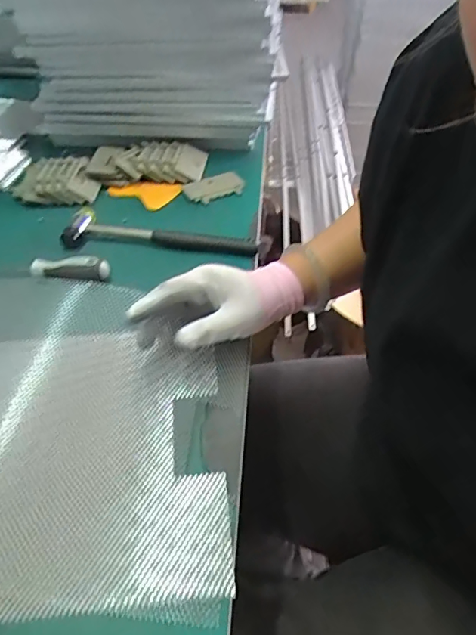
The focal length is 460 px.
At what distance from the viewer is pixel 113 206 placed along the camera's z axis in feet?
2.092

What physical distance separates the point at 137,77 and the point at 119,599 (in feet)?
2.018

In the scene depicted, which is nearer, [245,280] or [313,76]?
[245,280]

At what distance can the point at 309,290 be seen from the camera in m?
0.468

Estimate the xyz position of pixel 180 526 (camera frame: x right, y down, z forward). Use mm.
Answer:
(-43, 156, 342)

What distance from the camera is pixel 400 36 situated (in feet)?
4.515

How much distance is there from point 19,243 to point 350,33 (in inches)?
54.44

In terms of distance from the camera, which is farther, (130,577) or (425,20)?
(425,20)

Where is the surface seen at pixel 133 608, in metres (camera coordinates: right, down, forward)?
(-0.069, 0.192, 0.302)

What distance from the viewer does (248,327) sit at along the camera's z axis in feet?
1.400

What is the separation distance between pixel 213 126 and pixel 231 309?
0.390 m

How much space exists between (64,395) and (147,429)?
0.087m

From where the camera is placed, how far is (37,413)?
0.412m

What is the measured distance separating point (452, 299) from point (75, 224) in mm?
461

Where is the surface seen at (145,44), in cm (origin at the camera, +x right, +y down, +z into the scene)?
(-12.8, -37.8, 63.7)

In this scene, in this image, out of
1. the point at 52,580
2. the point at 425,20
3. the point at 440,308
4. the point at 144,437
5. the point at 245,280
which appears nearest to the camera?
the point at 440,308

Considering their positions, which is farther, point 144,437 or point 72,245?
point 72,245

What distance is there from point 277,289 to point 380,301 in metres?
0.129

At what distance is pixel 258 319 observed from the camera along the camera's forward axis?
43.1 cm

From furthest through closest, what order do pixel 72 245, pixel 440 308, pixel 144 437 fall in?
pixel 72 245
pixel 144 437
pixel 440 308

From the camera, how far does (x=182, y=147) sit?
0.707 metres

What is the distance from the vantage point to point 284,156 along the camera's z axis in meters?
1.109

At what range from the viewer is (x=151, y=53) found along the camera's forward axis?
63.7 cm
